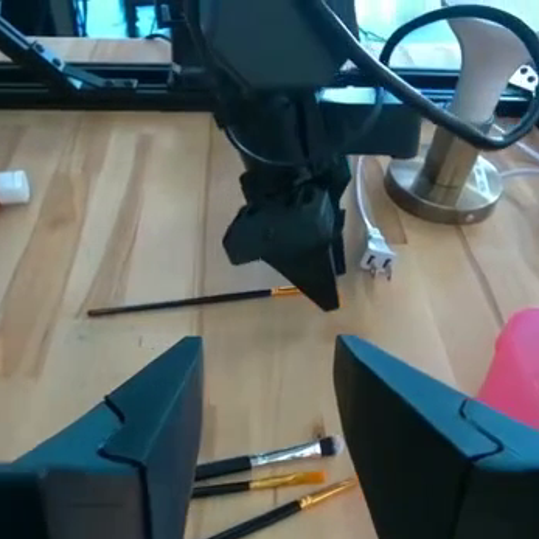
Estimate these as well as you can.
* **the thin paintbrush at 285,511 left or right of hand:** right
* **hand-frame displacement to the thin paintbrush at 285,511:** right: 0.017 m / down: 0.152 m / forward: 0.107 m
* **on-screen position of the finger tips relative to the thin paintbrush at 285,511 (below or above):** above
